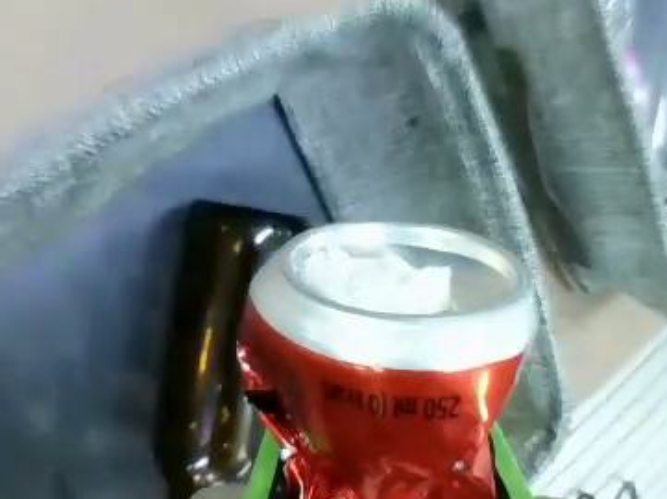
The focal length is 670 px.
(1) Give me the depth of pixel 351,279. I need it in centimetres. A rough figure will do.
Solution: 12
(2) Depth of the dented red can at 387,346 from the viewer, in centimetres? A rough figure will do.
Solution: 11
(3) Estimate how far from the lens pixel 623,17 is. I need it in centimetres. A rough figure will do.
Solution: 39
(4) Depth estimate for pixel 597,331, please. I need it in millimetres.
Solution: 415
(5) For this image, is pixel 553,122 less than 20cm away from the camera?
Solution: no
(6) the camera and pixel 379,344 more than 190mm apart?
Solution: no
